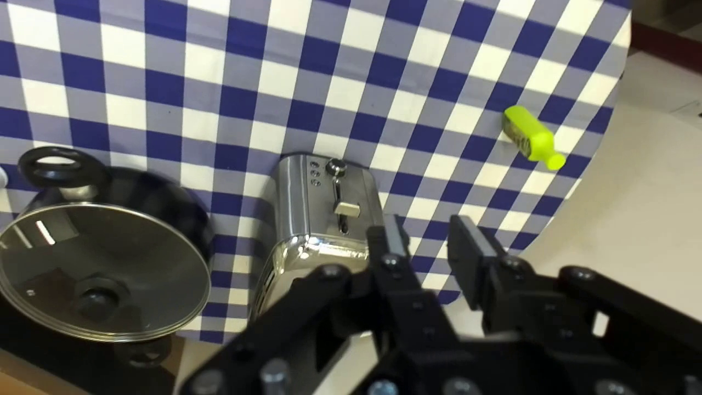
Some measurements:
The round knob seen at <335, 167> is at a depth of 52 centimetres.
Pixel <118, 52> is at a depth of 46 centimetres.
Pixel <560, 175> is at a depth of 65 centimetres.
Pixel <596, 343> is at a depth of 9 centimetres.
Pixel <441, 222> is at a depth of 68 centimetres.
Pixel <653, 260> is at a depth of 79 centimetres.
